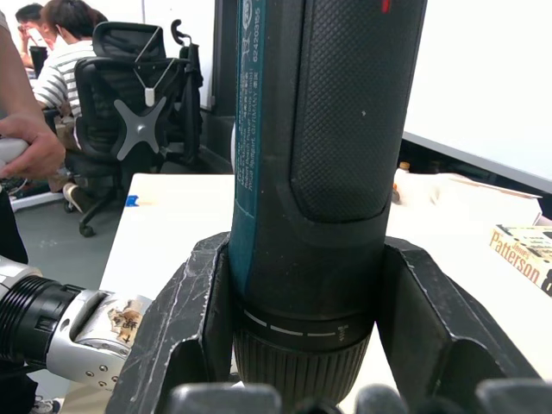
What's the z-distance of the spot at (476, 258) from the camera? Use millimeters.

The camera is 489 millimeters from the spot at (476, 258).

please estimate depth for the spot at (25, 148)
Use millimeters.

The camera is 452 millimeters from the spot at (25, 148).

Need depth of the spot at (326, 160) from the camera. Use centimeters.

6.2 centimeters or so.

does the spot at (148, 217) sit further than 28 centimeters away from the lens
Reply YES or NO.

YES

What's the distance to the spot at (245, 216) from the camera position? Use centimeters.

Close to 7.0 centimeters.

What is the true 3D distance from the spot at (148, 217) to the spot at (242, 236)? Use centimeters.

approx 48.1 centimeters

